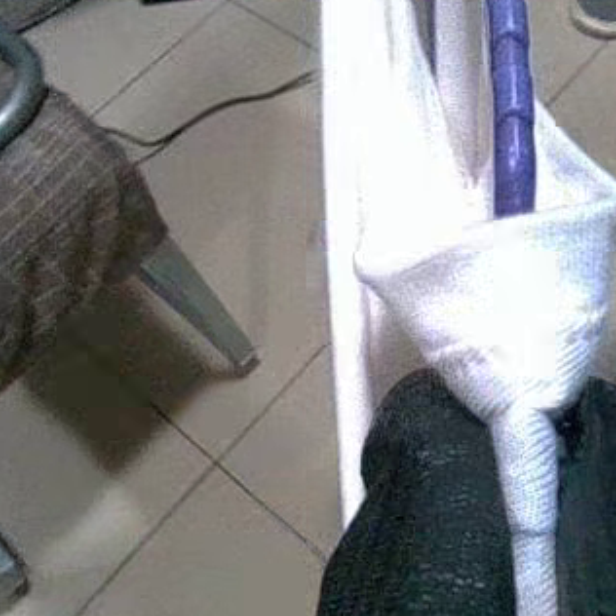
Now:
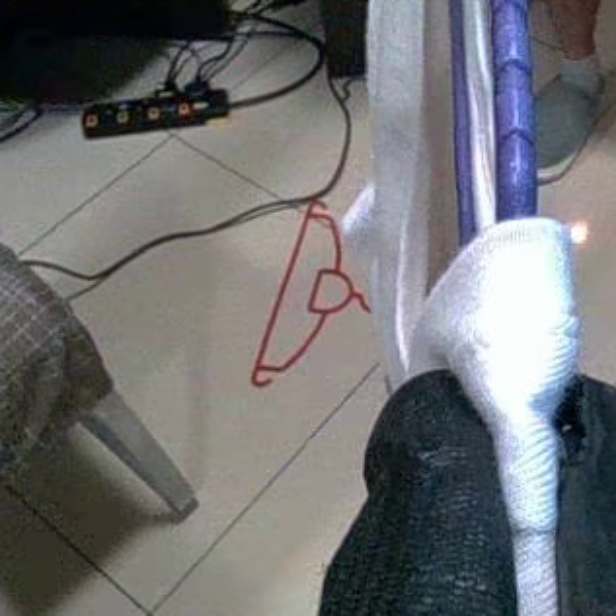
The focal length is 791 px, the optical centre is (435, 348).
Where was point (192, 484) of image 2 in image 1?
[253, 342]
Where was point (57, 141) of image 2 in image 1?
[116, 8]
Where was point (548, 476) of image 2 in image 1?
on the gripper
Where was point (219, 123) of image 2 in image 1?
out of view
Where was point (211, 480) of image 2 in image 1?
[272, 339]
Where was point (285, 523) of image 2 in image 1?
hidden
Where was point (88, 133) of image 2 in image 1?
out of view
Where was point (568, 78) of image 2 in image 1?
out of view
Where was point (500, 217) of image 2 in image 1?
on the gripper
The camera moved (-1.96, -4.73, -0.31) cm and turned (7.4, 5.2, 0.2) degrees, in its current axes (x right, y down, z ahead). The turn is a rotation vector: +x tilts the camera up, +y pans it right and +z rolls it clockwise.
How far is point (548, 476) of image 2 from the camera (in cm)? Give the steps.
In image 1: it moves with the camera, so can't triangulate
Depth ~ 7.0 cm
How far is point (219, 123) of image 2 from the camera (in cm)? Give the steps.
In image 1: out of view, so can't triangulate
Depth ~ 130.5 cm
